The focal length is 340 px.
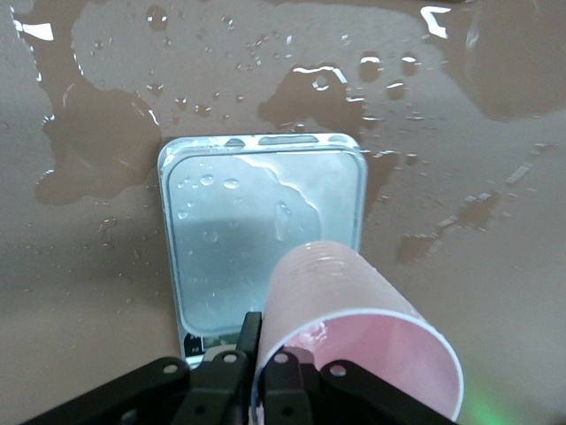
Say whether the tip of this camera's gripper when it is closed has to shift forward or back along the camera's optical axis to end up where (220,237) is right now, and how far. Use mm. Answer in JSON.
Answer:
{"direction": "forward", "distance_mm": 74}

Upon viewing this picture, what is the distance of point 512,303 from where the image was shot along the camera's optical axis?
406 millimetres

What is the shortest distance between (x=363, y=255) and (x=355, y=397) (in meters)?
0.233

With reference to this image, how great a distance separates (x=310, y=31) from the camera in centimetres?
24.1

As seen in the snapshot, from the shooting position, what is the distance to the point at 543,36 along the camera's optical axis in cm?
28.7

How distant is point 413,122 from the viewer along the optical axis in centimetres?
28.7

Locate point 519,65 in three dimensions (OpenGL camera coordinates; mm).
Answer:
(201, 130, -291)

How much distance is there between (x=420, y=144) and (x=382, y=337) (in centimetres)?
19.1

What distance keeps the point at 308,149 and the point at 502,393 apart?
1.543 ft

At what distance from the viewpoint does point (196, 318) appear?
0.260 meters

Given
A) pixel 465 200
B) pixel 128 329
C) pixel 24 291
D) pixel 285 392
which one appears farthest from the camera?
pixel 465 200

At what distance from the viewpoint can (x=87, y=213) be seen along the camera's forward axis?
0.249 metres

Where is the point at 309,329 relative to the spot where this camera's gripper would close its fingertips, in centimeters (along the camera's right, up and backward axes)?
(2.3, 0.2, -1.7)

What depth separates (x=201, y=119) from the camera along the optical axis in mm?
245

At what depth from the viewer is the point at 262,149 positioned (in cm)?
22.9

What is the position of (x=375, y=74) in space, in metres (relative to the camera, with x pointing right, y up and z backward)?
(0.069, 0.109, -0.264)

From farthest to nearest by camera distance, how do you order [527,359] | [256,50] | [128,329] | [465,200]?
[527,359], [465,200], [128,329], [256,50]

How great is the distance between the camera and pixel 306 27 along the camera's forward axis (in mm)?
240

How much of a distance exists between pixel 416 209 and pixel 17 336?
0.355m

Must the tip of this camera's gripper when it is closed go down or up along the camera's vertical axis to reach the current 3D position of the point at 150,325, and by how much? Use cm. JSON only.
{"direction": "down", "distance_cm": 3.2}

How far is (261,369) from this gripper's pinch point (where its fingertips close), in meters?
0.046

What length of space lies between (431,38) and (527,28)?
90 millimetres

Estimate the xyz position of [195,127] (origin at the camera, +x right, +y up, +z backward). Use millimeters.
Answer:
(-65, 64, -246)

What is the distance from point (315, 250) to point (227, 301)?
114mm

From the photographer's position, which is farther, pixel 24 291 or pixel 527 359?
pixel 527 359

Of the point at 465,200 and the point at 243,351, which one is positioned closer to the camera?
the point at 243,351

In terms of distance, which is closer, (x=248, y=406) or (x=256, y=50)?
(x=248, y=406)
